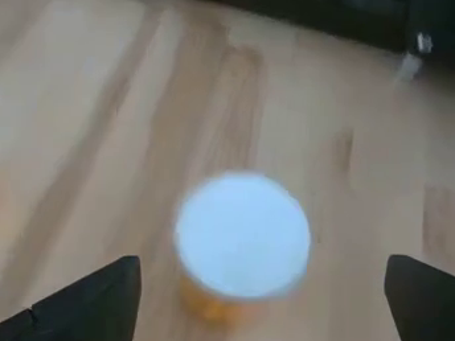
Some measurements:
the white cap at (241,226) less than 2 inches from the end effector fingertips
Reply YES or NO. YES.
